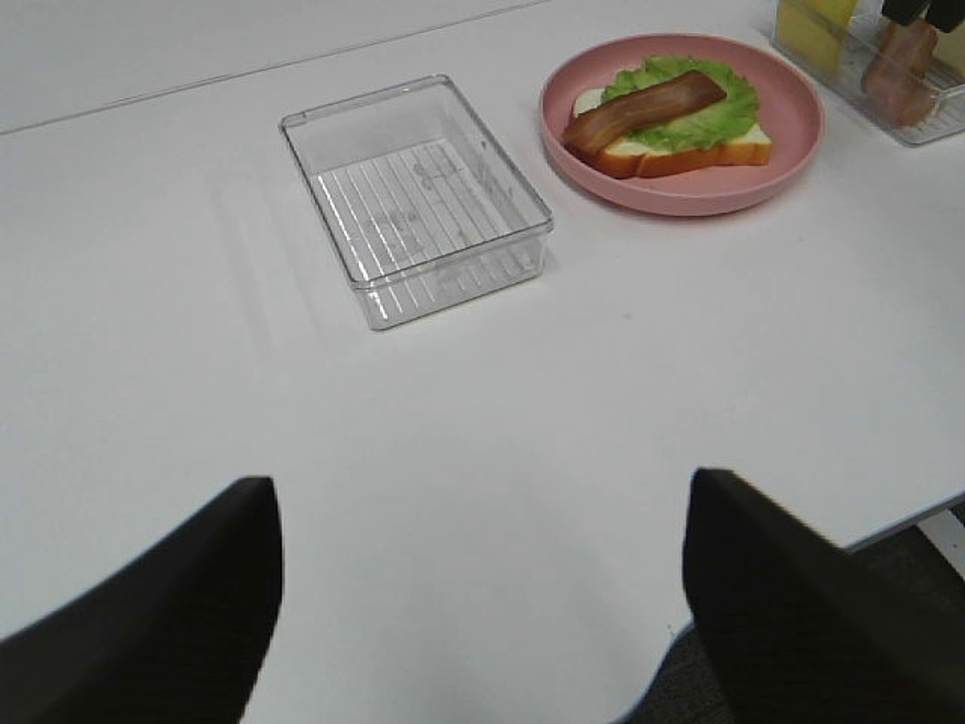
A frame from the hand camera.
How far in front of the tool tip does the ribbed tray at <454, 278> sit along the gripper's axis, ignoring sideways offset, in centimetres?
34.5 centimetres
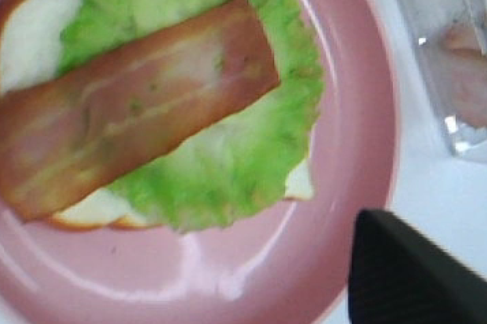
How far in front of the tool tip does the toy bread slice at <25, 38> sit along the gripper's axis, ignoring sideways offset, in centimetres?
13.0 centimetres
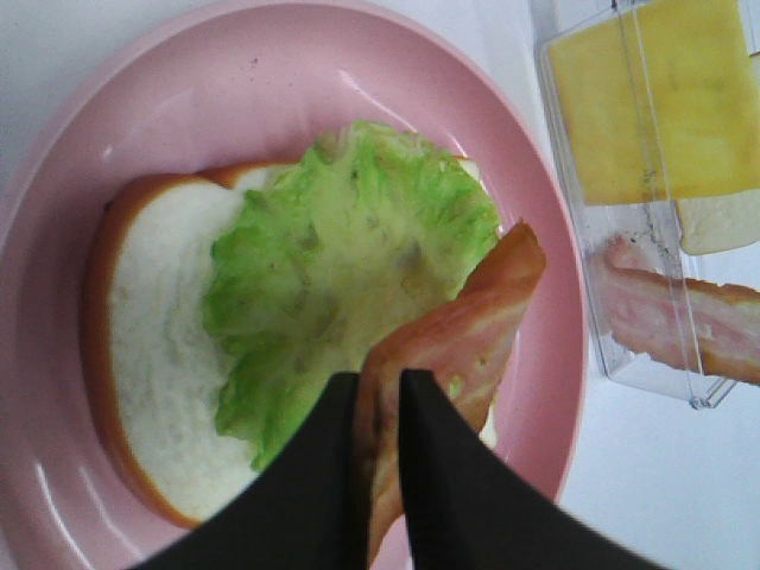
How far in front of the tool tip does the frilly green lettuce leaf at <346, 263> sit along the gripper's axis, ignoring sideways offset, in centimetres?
5.4 centimetres
